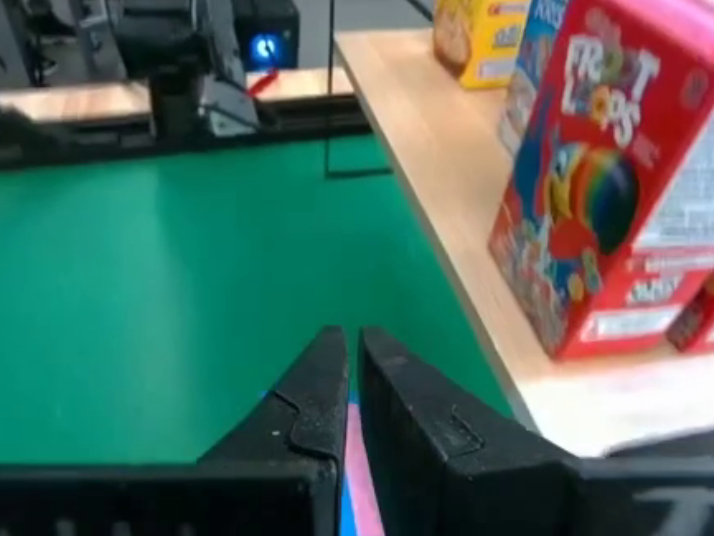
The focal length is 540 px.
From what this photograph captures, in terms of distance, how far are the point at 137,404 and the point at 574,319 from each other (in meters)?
0.28

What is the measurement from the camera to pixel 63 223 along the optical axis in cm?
47.4

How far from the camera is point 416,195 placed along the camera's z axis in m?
0.30

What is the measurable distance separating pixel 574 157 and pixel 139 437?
0.966 feet

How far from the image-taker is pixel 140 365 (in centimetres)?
37.1

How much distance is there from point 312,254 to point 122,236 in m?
0.17

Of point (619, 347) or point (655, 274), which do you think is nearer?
point (655, 274)

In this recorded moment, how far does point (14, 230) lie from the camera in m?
0.46

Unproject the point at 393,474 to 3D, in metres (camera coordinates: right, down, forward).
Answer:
(0.005, 0.030, 0.080)

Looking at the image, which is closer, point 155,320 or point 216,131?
point 155,320

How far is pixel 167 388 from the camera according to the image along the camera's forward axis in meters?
0.36

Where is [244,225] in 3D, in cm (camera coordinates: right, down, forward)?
(-10.4, -4.0, 49.0)

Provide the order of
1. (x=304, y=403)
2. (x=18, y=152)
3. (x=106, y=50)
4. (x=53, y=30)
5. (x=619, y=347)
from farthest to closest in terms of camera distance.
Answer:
(x=106, y=50) → (x=53, y=30) → (x=18, y=152) → (x=619, y=347) → (x=304, y=403)

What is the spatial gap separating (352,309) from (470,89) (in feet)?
0.60

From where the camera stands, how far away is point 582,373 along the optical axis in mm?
216

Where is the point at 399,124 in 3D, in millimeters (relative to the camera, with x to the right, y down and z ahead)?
(27, -93, 351)

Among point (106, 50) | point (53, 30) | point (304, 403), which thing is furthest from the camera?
point (106, 50)

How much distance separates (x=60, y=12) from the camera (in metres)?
2.12

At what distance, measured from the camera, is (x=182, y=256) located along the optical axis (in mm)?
454

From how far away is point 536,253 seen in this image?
22.2 cm

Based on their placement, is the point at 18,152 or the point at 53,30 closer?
the point at 18,152

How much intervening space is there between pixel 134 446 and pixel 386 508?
0.963ft

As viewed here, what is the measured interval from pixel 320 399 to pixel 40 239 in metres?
0.48
